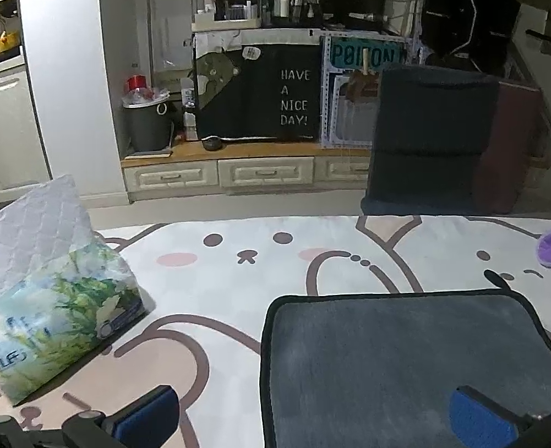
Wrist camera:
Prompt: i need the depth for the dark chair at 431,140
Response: 113.7 centimetres

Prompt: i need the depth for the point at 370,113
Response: 195.6 centimetres

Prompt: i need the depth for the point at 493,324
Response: 37.3 centimetres

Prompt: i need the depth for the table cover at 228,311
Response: 41.6 centimetres

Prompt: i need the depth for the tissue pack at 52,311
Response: 31.9 centimetres

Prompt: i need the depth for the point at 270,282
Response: 45.3 centimetres

